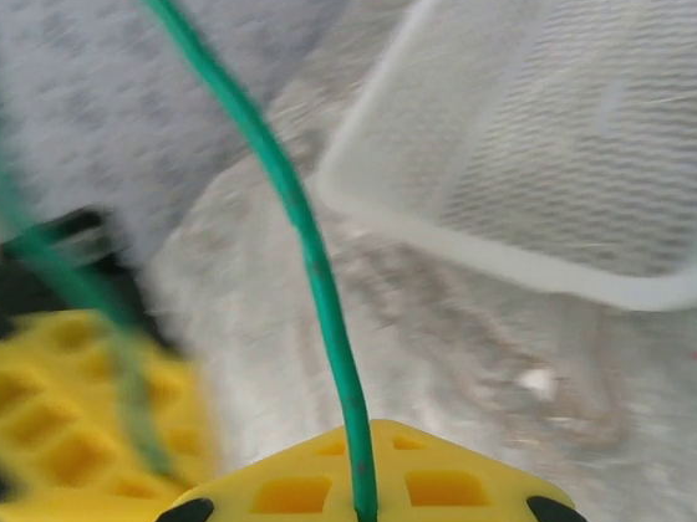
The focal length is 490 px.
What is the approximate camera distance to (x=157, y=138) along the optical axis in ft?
2.231

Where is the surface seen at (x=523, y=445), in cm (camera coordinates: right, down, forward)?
(10.5, 11.1, 28.7)

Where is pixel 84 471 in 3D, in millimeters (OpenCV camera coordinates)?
(-58, 46, 107)

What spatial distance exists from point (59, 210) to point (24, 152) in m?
0.083

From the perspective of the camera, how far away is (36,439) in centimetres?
10.6

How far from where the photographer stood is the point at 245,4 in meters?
0.673

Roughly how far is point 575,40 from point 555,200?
158 mm

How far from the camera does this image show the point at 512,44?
417 mm

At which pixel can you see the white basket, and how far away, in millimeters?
(561, 149), 358 millimeters

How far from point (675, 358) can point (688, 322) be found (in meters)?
0.022

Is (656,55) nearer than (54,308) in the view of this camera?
No

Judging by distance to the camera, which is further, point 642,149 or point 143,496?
point 642,149

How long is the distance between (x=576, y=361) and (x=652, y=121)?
0.175 meters

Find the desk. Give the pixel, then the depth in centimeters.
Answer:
(462,373), 33.2 centimeters

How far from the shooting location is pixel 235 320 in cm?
50.6

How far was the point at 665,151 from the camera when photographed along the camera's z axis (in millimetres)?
310

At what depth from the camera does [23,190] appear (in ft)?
2.014

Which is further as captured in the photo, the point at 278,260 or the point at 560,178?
the point at 278,260

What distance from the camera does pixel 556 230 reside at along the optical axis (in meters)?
0.330
